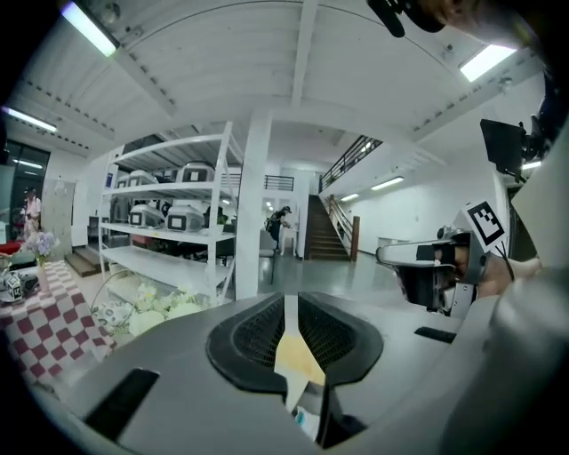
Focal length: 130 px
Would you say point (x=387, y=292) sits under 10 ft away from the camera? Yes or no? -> yes
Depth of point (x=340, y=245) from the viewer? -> roughly 13.2 ft
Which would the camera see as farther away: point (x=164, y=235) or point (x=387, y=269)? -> point (x=387, y=269)
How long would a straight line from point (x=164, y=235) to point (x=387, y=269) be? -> roughly 13.0 ft
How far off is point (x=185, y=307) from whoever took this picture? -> roughly 0.6 ft
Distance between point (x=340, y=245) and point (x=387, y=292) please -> roughly 7.9 ft
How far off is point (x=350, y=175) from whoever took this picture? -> roughly 12.5 ft
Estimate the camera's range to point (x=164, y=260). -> roughly 4.3 ft
